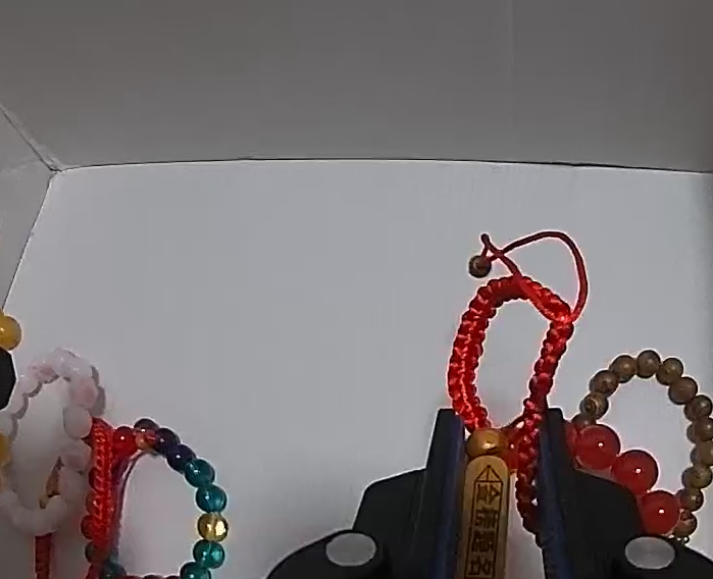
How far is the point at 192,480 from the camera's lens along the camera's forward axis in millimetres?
207

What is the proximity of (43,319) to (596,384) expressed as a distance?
23.2 cm

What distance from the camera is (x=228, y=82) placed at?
224 millimetres

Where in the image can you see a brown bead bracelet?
(675,419)

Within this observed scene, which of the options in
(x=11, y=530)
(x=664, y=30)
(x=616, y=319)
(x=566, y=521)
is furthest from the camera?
(x=11, y=530)

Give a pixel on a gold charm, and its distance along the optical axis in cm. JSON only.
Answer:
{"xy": [487, 521], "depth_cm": 11.1}

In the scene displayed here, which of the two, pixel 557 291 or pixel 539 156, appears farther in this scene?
pixel 539 156

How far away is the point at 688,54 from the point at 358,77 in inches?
4.39

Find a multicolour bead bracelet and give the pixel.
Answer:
(210,507)

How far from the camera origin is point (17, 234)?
0.277m

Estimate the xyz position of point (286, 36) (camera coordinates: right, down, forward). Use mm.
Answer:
(-27, -84, 199)

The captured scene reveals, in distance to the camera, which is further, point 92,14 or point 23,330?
point 23,330

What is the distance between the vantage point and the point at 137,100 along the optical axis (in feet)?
0.794

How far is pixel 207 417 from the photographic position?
0.723ft

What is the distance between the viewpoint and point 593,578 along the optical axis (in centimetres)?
6.8

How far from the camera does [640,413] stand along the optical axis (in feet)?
0.598

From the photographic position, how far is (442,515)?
0.086 meters

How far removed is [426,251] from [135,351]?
12.2 cm

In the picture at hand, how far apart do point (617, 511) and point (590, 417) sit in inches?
4.24

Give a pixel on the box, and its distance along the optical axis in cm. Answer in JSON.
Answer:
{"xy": [385, 52], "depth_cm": 19.8}

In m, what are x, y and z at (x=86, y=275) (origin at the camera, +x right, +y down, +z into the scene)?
(-0.122, -0.005, 0.264)
